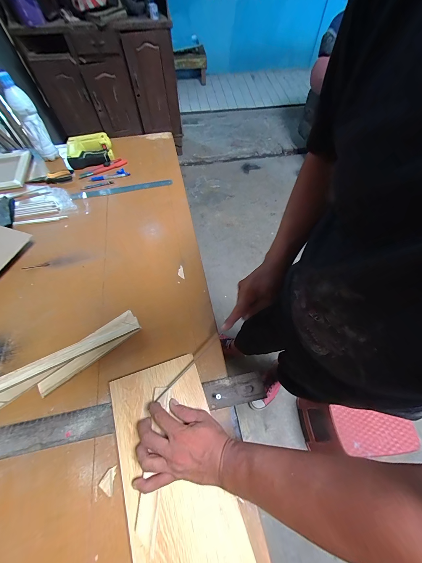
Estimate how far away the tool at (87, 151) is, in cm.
80.7
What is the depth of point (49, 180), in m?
0.738
